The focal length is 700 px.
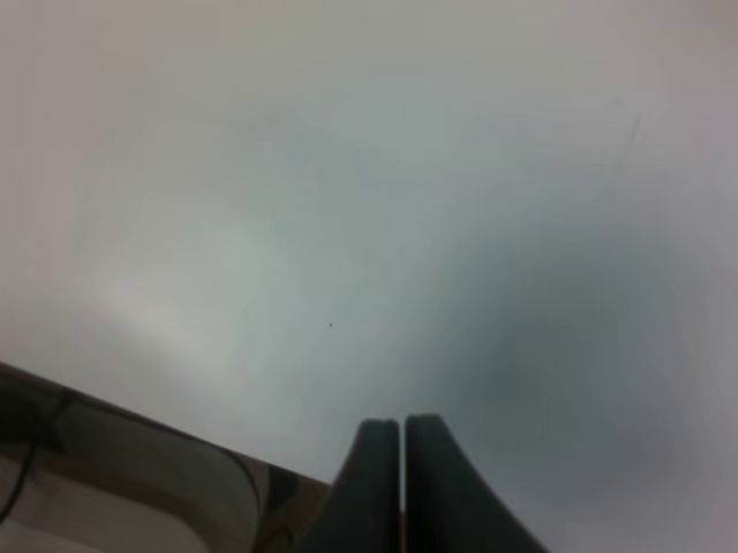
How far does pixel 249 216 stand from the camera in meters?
0.271

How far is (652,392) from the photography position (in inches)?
10.87

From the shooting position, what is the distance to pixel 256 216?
271 mm

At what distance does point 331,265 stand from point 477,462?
3.79 inches

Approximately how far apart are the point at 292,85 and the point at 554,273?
0.410 feet

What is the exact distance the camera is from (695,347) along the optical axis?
277 millimetres

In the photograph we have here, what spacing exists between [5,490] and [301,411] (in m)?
0.121

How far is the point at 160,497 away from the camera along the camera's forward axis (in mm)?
283

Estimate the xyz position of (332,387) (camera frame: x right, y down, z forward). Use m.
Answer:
(-0.015, 0.043, 0.272)

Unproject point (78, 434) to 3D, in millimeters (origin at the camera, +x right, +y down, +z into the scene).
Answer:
(-116, 63, 281)

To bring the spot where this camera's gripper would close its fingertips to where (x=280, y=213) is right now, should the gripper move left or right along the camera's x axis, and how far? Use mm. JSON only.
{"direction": "left", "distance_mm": 38}

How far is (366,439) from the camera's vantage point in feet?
0.352

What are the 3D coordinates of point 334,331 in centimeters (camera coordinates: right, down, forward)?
(-1.4, 2.1, 27.2)

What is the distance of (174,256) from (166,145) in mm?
42

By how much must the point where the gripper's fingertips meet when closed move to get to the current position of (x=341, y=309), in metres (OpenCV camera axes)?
(-0.014, -0.017, 0.152)

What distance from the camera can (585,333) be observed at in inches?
10.84

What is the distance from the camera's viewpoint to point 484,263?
0.900ft

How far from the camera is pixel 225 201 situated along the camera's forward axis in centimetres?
27.1

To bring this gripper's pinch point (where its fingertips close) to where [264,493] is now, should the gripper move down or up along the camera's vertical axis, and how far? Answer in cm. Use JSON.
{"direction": "down", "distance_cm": 5.8}

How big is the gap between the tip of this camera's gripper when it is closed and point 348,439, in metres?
0.156

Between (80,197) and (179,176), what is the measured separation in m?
0.038

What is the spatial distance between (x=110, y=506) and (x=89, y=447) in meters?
0.025
